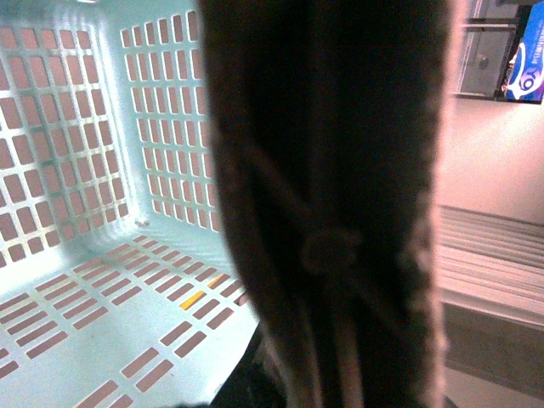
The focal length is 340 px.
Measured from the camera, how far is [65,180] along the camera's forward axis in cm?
28.5

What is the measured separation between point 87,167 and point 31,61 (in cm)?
8.9

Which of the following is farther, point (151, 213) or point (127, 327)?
point (151, 213)

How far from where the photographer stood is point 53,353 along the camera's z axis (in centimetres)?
22.1

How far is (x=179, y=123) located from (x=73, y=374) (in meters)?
0.194

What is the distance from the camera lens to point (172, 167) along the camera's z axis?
0.994 feet

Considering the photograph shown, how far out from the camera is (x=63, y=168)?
0.281 m

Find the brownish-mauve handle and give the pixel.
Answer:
[331, 152]

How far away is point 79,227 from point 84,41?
0.157m

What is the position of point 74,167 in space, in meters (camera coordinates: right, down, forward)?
(-0.169, -0.035, 0.288)

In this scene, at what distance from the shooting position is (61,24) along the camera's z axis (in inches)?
10.04

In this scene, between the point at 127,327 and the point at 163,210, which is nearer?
the point at 127,327

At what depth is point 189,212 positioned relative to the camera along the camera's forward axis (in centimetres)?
31.4

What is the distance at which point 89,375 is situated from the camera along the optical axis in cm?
20.8

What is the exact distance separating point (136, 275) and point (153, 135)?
0.123m

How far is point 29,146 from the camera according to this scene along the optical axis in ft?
0.849

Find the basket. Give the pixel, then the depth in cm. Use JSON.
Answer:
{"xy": [137, 255], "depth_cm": 31.0}

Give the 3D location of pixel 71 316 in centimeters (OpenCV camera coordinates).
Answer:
(-14.7, 7.9, 24.6)
